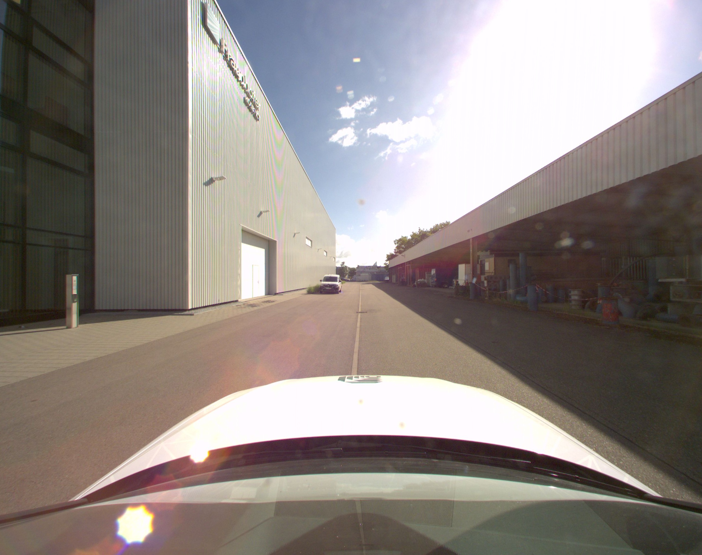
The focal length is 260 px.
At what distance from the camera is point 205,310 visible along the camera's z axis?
11.3m

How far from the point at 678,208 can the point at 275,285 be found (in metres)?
25.2

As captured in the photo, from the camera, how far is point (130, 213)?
10.6 meters

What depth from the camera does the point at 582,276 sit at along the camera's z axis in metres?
16.1

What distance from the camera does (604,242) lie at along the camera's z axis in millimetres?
23478

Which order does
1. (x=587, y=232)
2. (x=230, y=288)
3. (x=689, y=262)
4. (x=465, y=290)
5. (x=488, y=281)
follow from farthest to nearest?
1. (x=587, y=232)
2. (x=465, y=290)
3. (x=488, y=281)
4. (x=230, y=288)
5. (x=689, y=262)

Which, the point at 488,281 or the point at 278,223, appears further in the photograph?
the point at 278,223

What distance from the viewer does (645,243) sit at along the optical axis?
790 inches

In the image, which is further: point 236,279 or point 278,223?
point 278,223

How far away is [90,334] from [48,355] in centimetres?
217

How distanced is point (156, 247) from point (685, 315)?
55.1ft

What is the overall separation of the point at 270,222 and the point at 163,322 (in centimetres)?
1272

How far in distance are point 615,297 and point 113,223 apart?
18.4 m

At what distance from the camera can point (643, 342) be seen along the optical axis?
5.40 meters

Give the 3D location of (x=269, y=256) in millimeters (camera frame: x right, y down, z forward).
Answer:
(-7115, -1573, 21530)

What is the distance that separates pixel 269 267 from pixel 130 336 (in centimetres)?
1524

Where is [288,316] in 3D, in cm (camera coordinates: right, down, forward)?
(-260, 156, 1013)

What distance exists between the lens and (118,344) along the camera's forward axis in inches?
226

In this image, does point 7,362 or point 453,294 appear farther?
point 453,294

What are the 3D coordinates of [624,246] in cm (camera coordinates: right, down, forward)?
(2217, -244, 2172)

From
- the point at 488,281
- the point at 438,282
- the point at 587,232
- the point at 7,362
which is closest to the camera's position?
the point at 7,362

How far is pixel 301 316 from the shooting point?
10.2 m

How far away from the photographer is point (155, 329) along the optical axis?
7303mm
